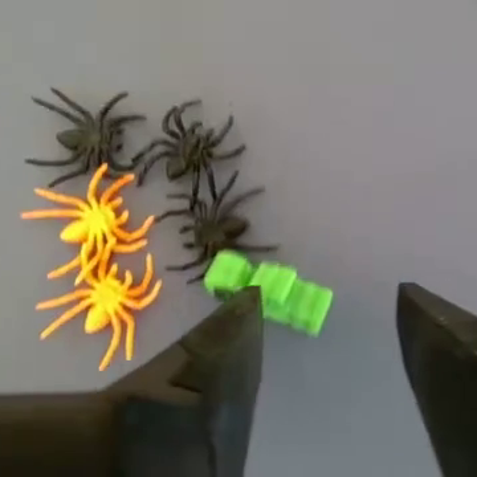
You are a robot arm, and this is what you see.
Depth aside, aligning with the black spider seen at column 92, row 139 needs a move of 0.068 m to the left and 0.038 m up.
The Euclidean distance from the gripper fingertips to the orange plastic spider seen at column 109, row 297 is 0.061 m.
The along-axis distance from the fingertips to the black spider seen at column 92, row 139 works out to 0.035 m.
